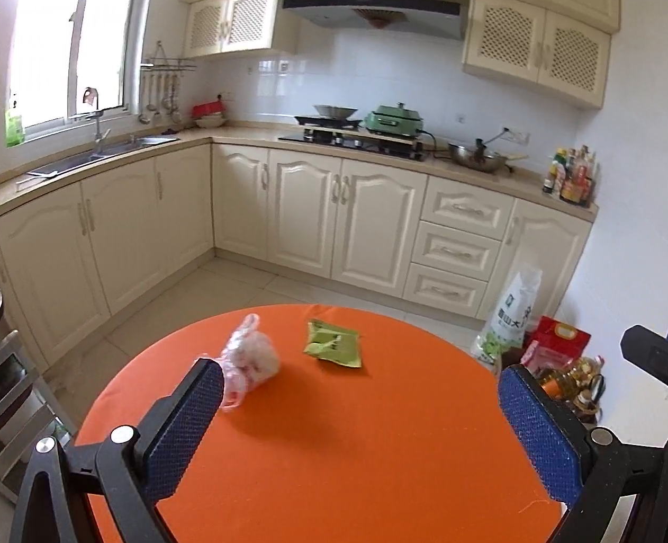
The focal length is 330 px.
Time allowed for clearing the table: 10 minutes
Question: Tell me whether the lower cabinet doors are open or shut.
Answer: Shut

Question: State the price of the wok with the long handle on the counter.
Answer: Can't tell from the photo

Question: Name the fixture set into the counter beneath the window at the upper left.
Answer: It is a metal sink with a faucet.

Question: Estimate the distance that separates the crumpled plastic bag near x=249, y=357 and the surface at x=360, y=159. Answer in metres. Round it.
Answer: Roughly 1.4 m.

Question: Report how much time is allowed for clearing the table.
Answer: The time allowed for clearing the table is 10 minutes.

